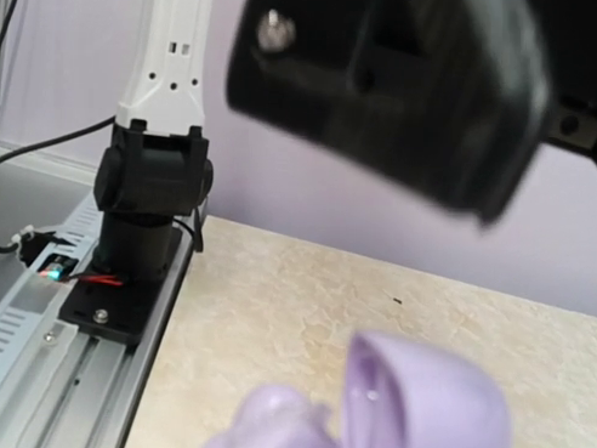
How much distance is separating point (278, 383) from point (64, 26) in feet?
1.585

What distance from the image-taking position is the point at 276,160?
29.34 inches

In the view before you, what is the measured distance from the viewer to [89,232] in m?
0.608

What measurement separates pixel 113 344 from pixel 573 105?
404 mm

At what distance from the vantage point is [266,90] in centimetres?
10.7

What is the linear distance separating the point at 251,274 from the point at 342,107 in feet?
1.806

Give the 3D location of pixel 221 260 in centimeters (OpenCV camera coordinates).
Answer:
(-8.0, 3.8, 63.5)

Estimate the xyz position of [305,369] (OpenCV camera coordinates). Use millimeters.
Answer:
(6, 122, 511)

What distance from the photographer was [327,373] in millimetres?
515

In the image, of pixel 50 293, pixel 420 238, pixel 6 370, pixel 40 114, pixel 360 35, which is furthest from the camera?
pixel 420 238

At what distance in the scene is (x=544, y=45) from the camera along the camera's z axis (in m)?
0.128

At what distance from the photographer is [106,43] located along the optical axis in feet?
2.256

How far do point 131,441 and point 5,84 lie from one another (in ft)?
1.687

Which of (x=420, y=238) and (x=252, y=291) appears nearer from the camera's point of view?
(x=252, y=291)

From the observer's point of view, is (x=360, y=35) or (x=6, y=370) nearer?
(x=360, y=35)

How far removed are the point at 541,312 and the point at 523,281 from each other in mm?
78

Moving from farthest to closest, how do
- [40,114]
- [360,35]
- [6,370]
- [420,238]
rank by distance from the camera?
[420,238], [40,114], [6,370], [360,35]

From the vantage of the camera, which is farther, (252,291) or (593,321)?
(593,321)

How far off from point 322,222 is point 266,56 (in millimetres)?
670

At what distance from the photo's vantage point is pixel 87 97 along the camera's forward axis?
715mm

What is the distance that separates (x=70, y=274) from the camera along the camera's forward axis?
529 millimetres

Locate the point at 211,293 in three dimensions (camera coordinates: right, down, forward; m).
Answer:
(-0.081, 0.065, 0.575)

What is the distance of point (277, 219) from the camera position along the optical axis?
2.548 ft
